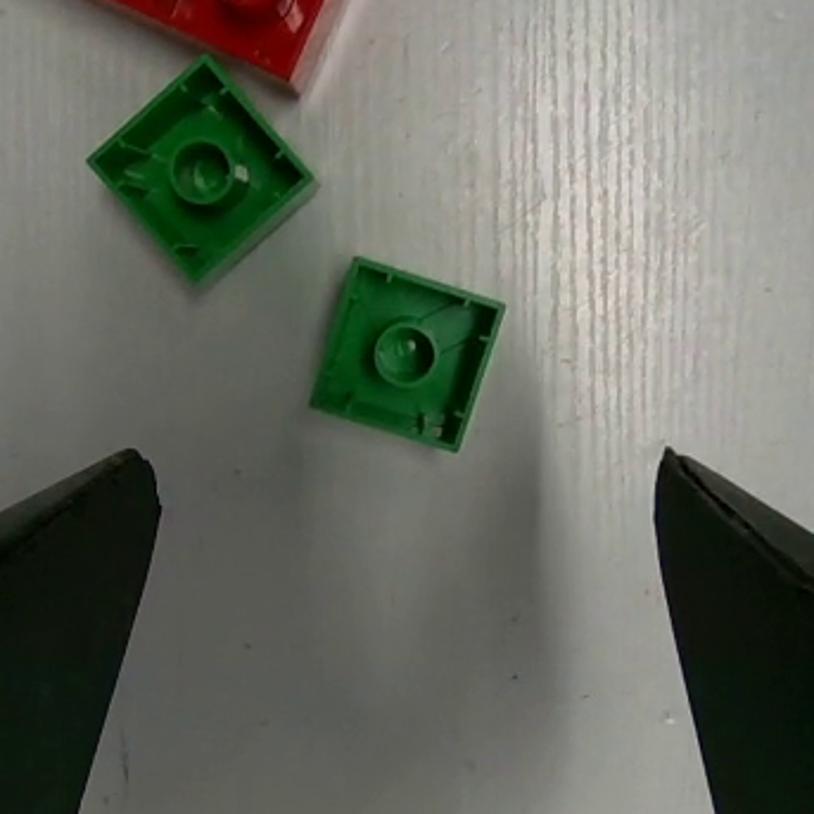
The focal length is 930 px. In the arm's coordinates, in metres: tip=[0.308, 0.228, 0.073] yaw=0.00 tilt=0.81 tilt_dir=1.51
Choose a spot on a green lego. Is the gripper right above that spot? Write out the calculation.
Green lego: at (411, 352)
Going straight down, the gripper lands at: (398, 439)
Error right in the picture ≈ 0.003 m
Error up in the picture ≈ 0.017 m
Picture right, in the arm's axes = (cos(yaw), sin(yaw)) = (cos(0.00), sin(0.00)) = (1.000, 0.000)
Picture up, in the arm's axes = (-sin(yaw), cos(yaw)) = (0.000, 1.000)
Move = error right × picture right + error up × picture up = 0.003 × (1.000, 0.000) + 0.017 × (0.000, 1.000) = (0.003, 0.017) m
Goal = tip + move = (0.308, 0.228) + (0.003, 0.017) = (0.311, 0.245) m
Length of the move = √(0.003² + 0.017²) = 0.017 m
Lined up (within 0.02 m)? 0.017 < 0.02, so yes
